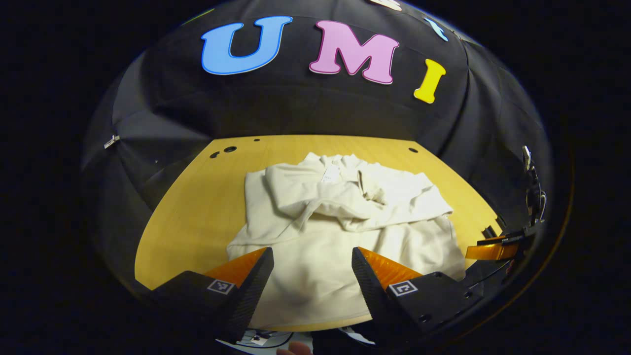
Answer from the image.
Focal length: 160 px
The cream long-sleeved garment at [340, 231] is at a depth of 0.28m.
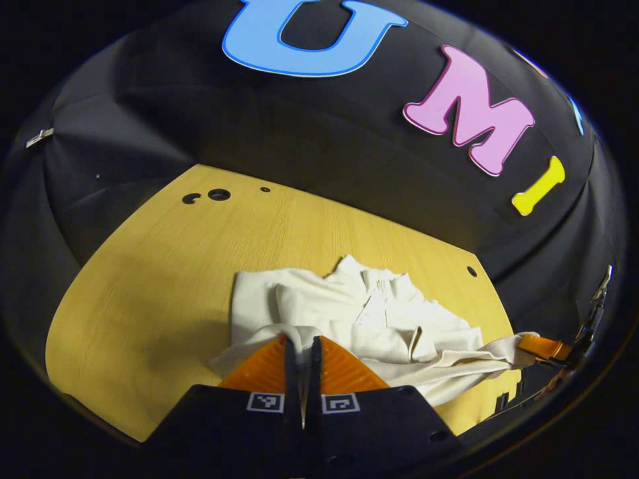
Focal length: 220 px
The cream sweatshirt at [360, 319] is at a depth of 0.31m.
